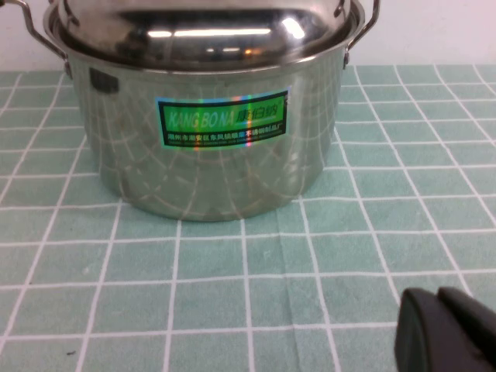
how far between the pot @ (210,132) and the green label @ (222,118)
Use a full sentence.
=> distance from the pot to the green label is roughly 1.4 cm
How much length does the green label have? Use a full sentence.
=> The real-world length of the green label comes to approximately 8.4 cm.
